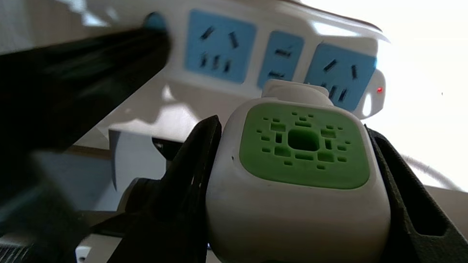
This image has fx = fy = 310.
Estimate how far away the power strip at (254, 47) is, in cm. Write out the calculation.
Physical span ≈ 18.2 cm
Opposite edges: (89, 4), (385, 81)
Span in pixels = √((385 − 89)² + (81 − 4)²) = 306 px
Depth = focal length × physical span ÷ span in pixels = 310 × 18.2 ÷ 306 = 18.4 cm
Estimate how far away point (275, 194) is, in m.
0.08
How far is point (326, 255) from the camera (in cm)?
7.7
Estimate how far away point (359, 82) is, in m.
0.19
